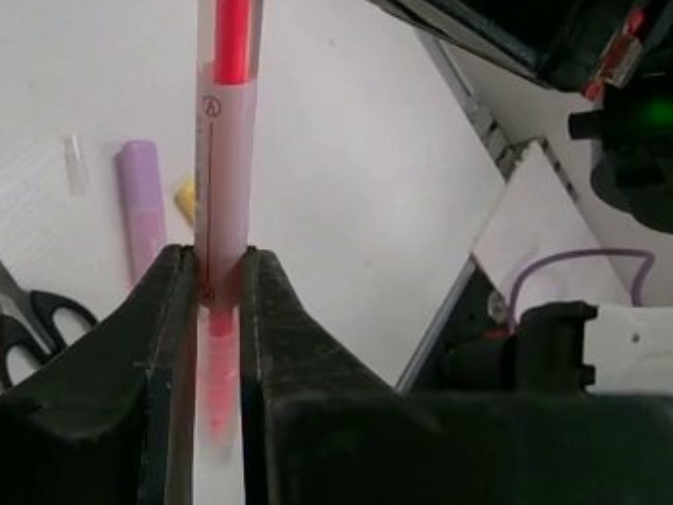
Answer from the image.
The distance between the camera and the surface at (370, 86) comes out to 0.656 meters.
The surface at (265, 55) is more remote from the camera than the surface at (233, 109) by 0.449 meters.
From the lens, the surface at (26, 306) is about 0.408 meters away.
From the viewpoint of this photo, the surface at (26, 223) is 0.418 meters away.
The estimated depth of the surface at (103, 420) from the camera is 0.060 meters.
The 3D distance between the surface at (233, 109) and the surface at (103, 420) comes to 0.071 meters.
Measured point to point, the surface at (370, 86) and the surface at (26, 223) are 0.341 meters apart.
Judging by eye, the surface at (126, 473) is 0.056 meters from the camera.
